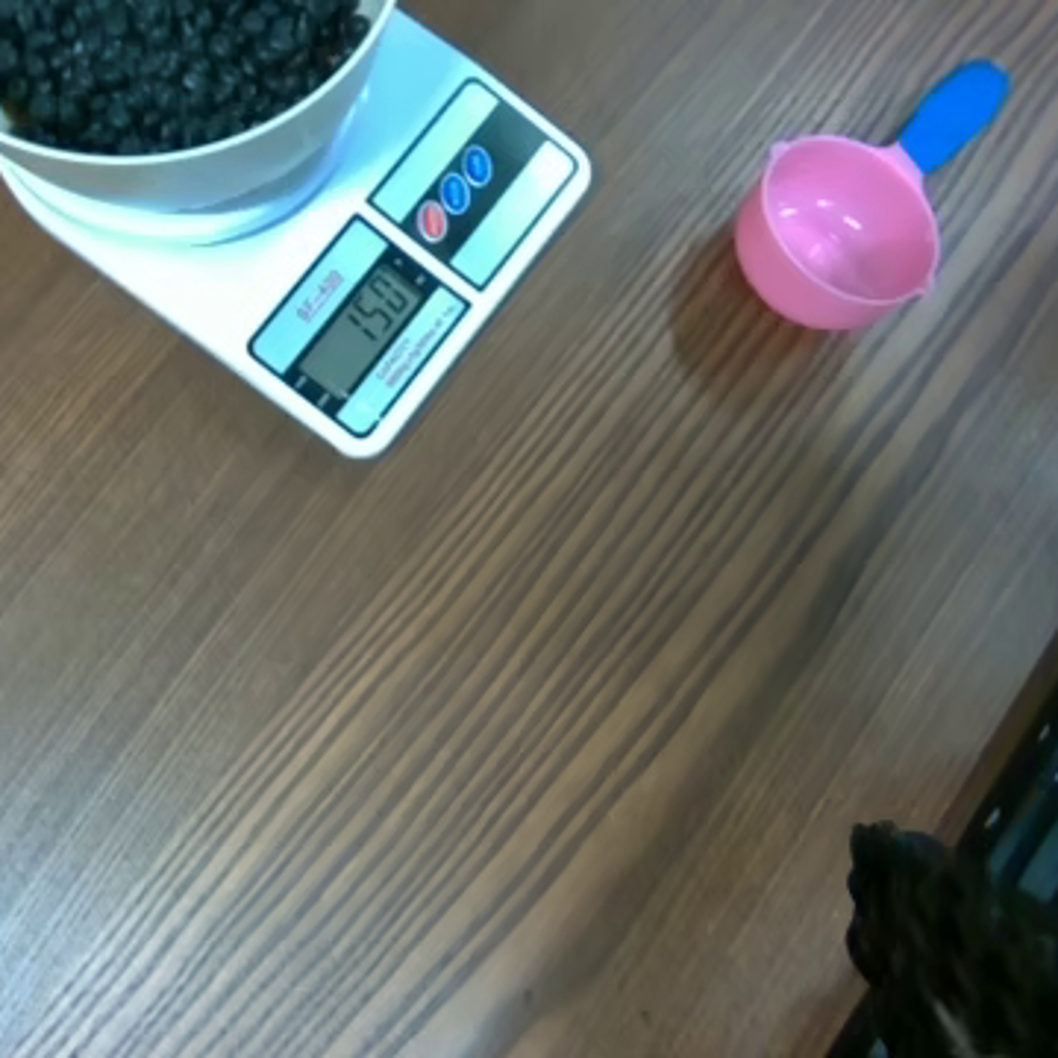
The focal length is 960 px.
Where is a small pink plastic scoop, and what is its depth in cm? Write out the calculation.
Location: (833, 233)
Endpoints: (863, 144), (925, 290)
Apparent size = sqrt((925 - 863)^2 + (290 - 144)^2) = 159 px
Real size: about 6.0 cm
Distance from the camera = focal length * real size / apparent size = 960 * 6.0 / 159 = 36.2 cm
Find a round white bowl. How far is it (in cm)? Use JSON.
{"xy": [280, 151], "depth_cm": 29.3}
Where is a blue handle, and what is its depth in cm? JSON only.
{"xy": [965, 101], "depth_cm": 37.0}
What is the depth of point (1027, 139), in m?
0.397
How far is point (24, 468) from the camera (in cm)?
35.6
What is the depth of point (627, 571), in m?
0.362
